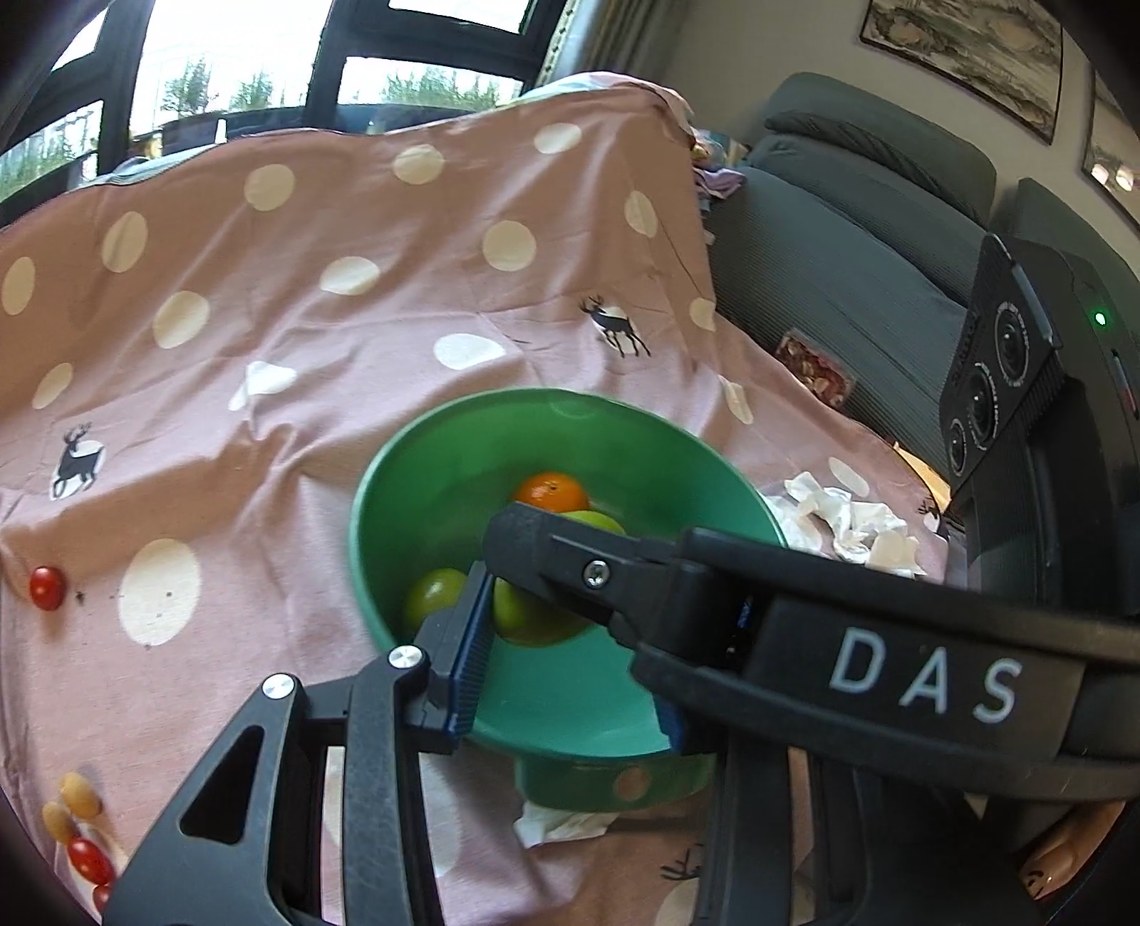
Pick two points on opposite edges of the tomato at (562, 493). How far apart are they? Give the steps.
Real size ≈ 4.0 cm
Edge pixels: (521, 483), (588, 500)
Size in the image = √((588 - 521)² + (500 - 483)²) = 69 px
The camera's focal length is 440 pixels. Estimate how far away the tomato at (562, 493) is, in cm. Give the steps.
Depth = focal length × real size / size in the image = 440 × 4.0 / 69 = 25.5 cm
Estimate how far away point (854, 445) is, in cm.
51.1
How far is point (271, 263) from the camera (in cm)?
35.1
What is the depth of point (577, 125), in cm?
47.8
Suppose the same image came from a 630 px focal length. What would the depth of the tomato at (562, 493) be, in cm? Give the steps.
Depth = focal length × real size / size in the image = 630 × 4.0 / 69 = 36.5 cm
